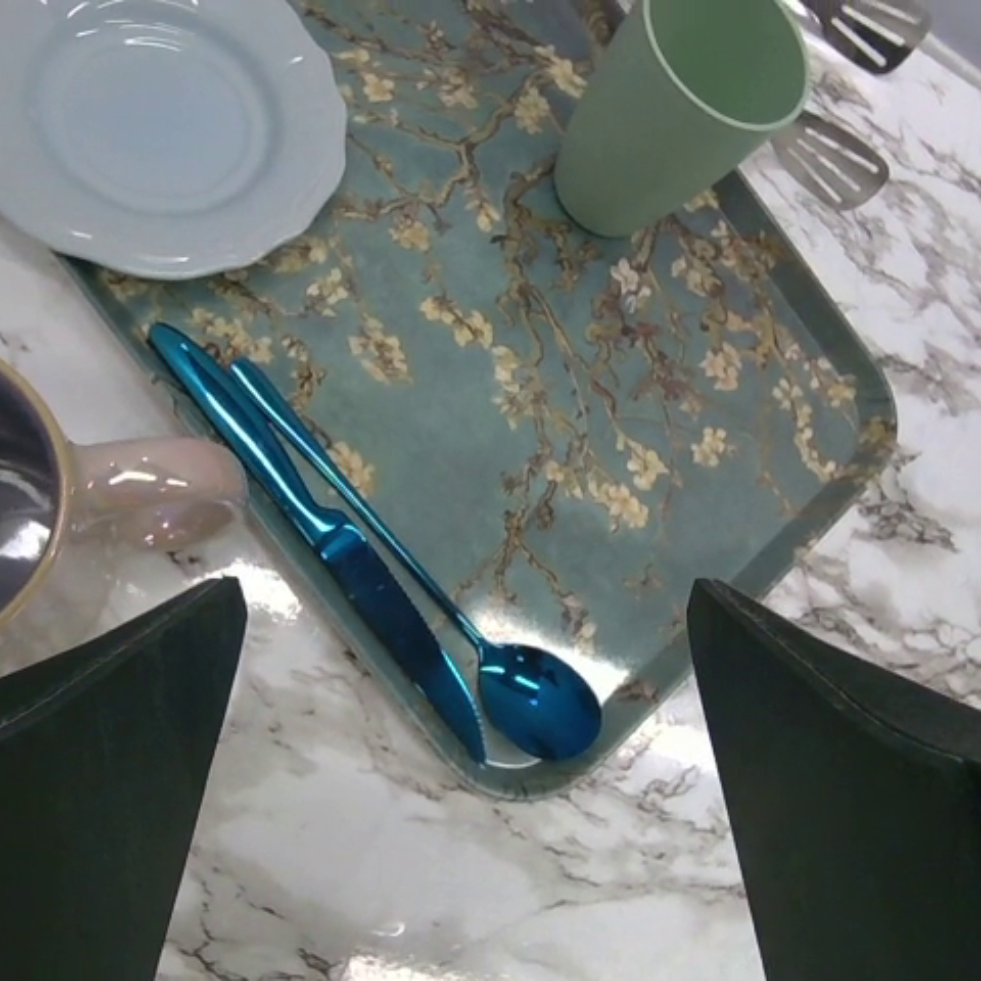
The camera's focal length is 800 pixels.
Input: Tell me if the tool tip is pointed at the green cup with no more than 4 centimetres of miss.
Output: nope
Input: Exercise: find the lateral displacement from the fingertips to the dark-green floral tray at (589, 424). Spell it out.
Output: right five centimetres
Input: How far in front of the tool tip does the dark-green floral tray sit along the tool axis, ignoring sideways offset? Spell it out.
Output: eighteen centimetres
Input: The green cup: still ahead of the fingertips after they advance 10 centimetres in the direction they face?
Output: yep
